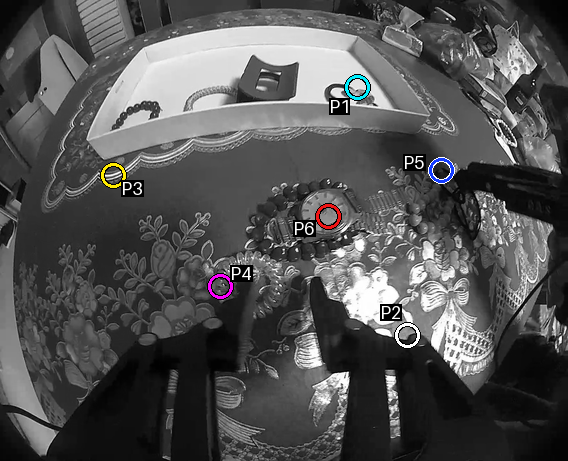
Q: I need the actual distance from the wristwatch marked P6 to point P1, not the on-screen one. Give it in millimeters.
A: 196
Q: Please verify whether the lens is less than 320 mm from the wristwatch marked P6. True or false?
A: true
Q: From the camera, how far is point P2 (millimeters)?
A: 129
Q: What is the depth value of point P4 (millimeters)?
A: 131
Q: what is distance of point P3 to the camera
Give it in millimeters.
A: 151
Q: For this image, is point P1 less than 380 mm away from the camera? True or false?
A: true
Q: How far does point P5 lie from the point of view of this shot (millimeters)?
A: 181
